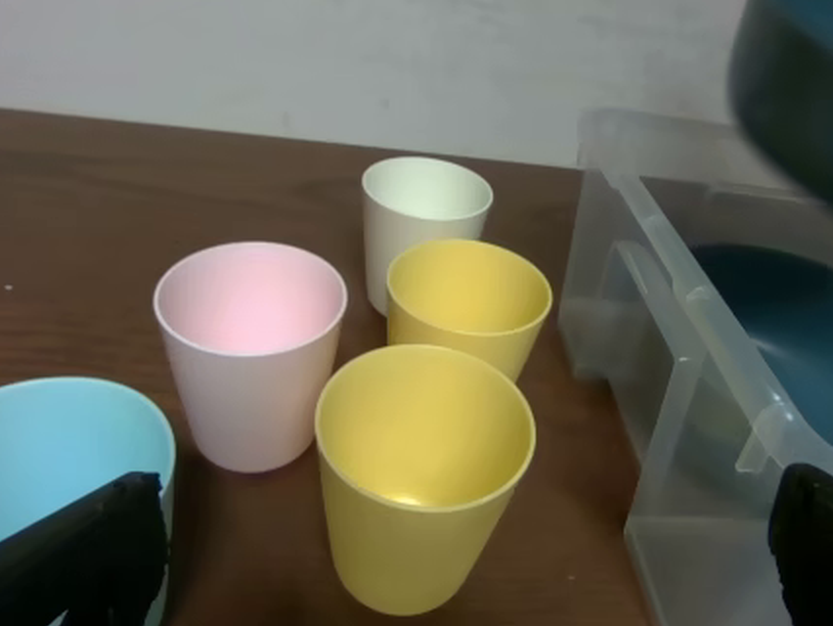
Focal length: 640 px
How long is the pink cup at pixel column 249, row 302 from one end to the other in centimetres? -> 10.0 cm.
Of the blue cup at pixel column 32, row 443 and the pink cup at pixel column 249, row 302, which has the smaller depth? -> The blue cup.
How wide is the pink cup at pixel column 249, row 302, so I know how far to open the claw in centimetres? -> 6.2 cm.
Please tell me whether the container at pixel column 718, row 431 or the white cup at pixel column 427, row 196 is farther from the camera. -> The white cup.
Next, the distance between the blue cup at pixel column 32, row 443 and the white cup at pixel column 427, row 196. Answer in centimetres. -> 24.3 cm.
